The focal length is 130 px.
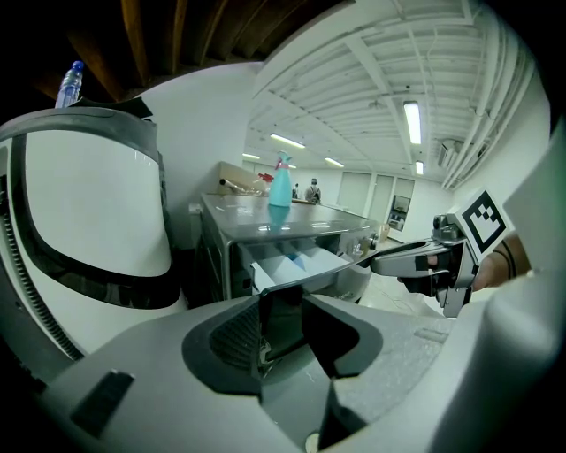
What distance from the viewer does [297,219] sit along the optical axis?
0.281 metres

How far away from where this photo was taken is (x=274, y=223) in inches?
8.98

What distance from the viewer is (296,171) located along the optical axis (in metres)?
5.906

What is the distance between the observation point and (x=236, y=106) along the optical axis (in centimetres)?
120.6

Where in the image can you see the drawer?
(293, 263)

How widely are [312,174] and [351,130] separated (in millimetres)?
3074

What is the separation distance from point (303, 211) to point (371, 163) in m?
5.343

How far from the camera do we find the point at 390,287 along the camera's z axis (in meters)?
1.716

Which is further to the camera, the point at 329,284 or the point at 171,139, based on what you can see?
the point at 171,139

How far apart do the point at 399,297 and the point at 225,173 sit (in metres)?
2.842

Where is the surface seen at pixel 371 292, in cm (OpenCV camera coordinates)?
(130.0, 95.9, 162.6)

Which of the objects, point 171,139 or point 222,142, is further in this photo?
point 222,142

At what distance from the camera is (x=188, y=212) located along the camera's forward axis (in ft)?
4.143

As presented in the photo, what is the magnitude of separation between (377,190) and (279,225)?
5955 mm

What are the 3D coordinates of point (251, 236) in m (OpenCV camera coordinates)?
(-0.037, 0.012, 0.157)

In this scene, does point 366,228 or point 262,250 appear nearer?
point 262,250

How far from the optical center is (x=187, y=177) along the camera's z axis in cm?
115.2

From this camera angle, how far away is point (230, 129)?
4.210 feet
